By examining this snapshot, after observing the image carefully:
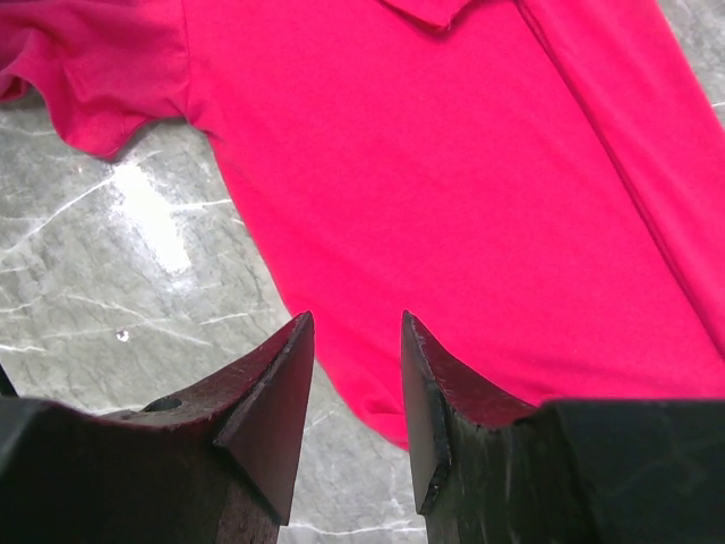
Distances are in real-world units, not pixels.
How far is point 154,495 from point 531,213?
298 millimetres

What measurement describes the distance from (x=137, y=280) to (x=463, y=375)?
0.847 ft

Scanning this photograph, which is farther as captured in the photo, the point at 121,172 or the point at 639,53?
the point at 639,53

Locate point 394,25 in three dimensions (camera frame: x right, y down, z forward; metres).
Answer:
(0.016, -0.167, 0.303)

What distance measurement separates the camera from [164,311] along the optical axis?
11.31 inches

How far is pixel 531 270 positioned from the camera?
1.020ft

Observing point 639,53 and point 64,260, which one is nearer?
point 64,260

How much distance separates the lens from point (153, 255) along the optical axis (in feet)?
0.943

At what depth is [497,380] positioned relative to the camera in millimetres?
308

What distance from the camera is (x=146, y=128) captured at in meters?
0.289

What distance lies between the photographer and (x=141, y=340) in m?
0.285

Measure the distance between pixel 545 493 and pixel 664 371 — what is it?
1.130 ft

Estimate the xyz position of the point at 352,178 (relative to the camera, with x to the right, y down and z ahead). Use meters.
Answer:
(-0.012, -0.061, 0.299)

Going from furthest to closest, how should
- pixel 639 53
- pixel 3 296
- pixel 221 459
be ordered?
pixel 639 53 > pixel 3 296 > pixel 221 459

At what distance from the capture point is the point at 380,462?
0.298m

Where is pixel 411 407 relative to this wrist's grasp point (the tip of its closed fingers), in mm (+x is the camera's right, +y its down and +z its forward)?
(15, 15, -40)

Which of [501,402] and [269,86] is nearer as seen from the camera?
[501,402]

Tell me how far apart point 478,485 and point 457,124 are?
11.23 inches

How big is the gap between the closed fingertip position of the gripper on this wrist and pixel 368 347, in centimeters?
14.8

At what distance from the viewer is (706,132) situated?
32.4 centimetres

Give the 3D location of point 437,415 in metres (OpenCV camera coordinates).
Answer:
(0.011, 0.024, 0.074)

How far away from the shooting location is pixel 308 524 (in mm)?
293

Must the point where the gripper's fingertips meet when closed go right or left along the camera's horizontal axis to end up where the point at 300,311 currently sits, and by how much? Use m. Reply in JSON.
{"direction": "left", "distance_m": 0.041}

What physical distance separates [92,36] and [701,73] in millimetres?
429

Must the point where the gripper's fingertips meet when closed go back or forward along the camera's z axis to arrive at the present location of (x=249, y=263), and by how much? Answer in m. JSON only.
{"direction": "forward", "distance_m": 0.144}

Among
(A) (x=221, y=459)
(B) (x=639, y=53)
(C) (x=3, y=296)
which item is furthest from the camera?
(B) (x=639, y=53)

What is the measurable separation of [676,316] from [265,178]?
30.6 cm
